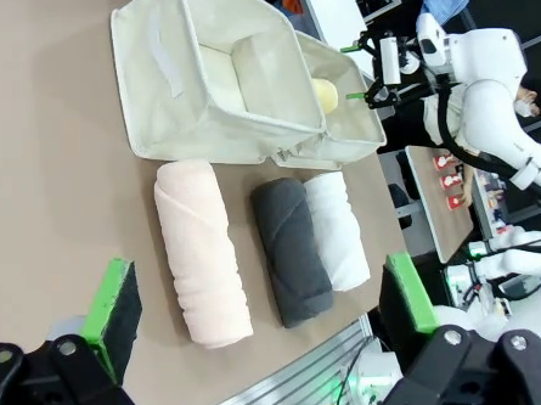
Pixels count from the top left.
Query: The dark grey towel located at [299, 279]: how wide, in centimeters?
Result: roughly 7.5 centimeters
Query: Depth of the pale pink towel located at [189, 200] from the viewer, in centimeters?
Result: Close to 48.8 centimeters.
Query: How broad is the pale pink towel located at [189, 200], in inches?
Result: That'd be about 2.9 inches.
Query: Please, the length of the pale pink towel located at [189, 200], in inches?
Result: Estimated 8.5 inches.
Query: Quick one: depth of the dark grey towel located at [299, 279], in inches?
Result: Close to 23.8 inches.
